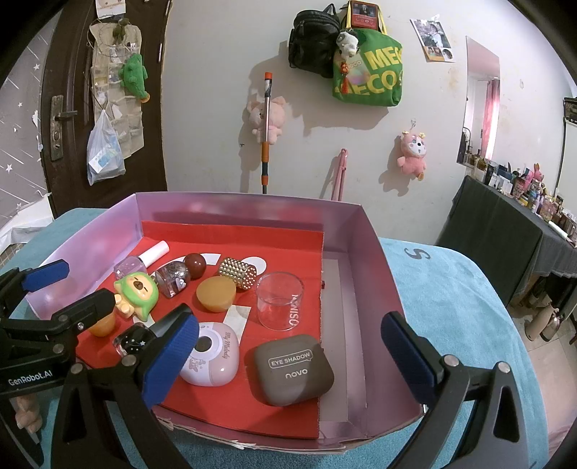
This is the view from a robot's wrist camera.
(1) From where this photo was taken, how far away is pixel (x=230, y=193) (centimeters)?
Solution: 25.1 centimeters
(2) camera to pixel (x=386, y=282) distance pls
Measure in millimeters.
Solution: 145 millimeters
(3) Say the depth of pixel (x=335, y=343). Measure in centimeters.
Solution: 17.1 centimeters
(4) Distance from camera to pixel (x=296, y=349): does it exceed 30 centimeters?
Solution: no
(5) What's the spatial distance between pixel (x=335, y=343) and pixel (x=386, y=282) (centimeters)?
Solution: 6.7 centimeters
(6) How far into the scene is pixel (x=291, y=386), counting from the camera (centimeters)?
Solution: 11.9 centimeters
